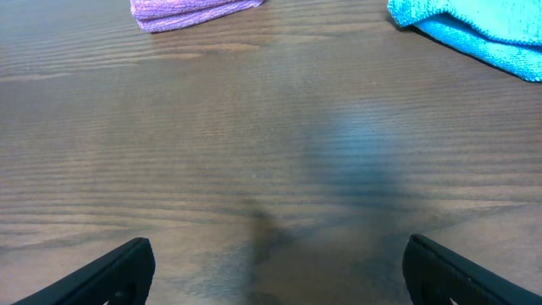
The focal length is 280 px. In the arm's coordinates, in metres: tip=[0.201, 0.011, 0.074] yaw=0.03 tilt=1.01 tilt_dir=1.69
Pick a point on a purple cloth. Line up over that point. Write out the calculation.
Purple cloth: at (161, 15)
Spot straight below the gripper: (290, 279)
Gap right in the picture ≈ -0.133 m
Gap up in the picture ≈ 0.264 m
Picture right, in the arm's axes = (cos(yaw), sin(yaw)) = (cos(0.03), sin(0.03)) = (1.000, 0.030)
Picture up, in the arm's axes = (-sin(yaw), cos(yaw)) = (-0.030, 1.000)
Move = gap right × picture right + gap up × picture up = -0.133 × (1.000, 0.030) + 0.264 × (-0.030, 1.000) = (-0.141, 0.260) m
Goal = tip + move = (0.201, 0.011) + (-0.141, 0.260) = (0.060, 0.271) m
Length of the move = √((-0.141)² + 0.260²) = 0.296 m
Lined up already (within 0.02 m)? 0.296 ≥ 0.02, so no
